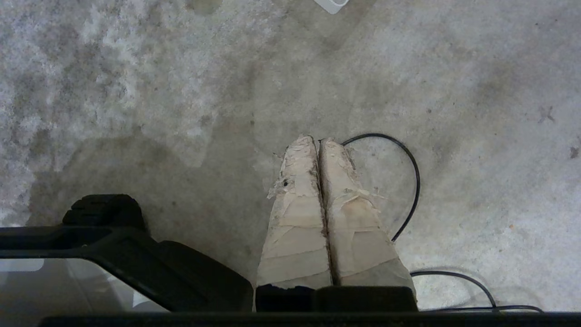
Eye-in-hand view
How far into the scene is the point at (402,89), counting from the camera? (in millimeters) 487
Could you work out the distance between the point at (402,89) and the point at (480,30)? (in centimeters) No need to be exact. 15
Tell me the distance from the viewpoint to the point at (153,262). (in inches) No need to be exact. 13
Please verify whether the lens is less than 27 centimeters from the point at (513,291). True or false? false
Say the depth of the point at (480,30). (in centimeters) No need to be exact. 47
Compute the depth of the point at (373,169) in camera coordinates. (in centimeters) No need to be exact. 51
